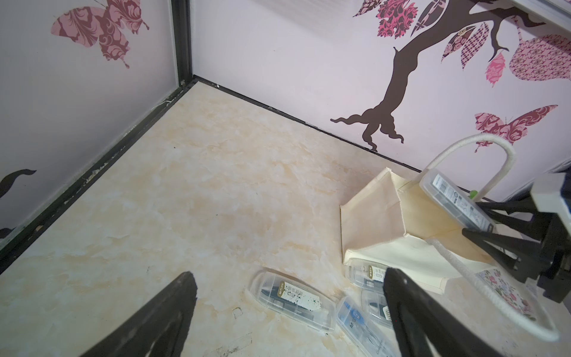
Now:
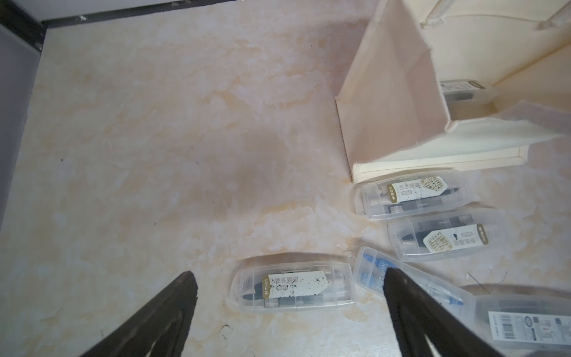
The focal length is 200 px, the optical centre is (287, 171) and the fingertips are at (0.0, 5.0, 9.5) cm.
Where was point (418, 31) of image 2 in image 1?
[396, 192]
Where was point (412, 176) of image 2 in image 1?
[383, 268]
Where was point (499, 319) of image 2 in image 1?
out of view
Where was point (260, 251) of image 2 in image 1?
[278, 267]
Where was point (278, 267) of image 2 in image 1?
[291, 281]
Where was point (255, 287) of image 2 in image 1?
[273, 286]
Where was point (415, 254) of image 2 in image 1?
[376, 316]
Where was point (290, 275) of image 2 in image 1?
[298, 289]
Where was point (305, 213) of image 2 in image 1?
[313, 258]
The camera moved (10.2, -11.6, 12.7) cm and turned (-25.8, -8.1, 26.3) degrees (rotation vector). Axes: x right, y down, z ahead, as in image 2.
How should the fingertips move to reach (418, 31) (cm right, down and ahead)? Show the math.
Match in image 1: (396, 192)
Lens distortion: small, but non-square pixels can throw off triangulation
Depth by eye ≈ 14.0 cm
Right of the camera ≈ 9.2 cm
Down from the camera ≈ -9.2 cm
Offset = (right, down, depth) - fingertips = (9.2, -9.2, 14.0) - (0.0, 5.0, 9.5) = (9.2, -14.2, 4.5) cm
Between the fingers? no
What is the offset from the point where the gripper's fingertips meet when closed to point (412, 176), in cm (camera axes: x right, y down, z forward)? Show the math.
Match in image 1: (383, 268)
Lens distortion: small, but non-square pixels can throw off triangulation
Depth by eye ≈ 24.9 cm
Right of the camera = (x - centre x) * depth / focal length = (412 - 287) * 24.9 / 200 = 15.6 cm
Down from the camera = (y - centre y) * depth / focal length = (176 - 171) * 24.9 / 200 = 0.6 cm
Offset = (right, down, depth) - fingertips = (15.6, 0.6, 24.9) - (0.0, 5.0, 9.5) = (15.6, -4.4, 15.4) cm
Between the fingers? no
